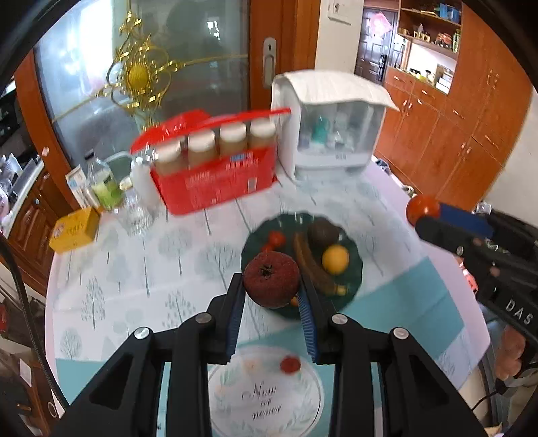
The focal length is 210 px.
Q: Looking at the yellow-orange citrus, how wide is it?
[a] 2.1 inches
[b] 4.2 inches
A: [a]
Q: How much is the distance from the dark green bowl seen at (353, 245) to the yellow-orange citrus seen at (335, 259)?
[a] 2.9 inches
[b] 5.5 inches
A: [a]
